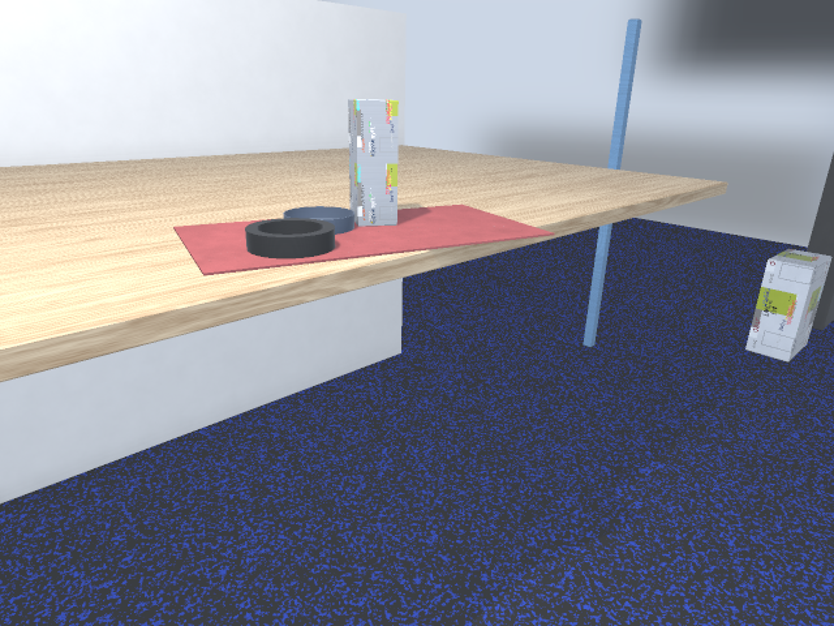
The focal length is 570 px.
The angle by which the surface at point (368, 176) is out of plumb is 0°.
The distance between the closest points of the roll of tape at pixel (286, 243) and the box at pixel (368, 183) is 84 mm.
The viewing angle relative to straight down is 69°.
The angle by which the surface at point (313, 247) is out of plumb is 0°.
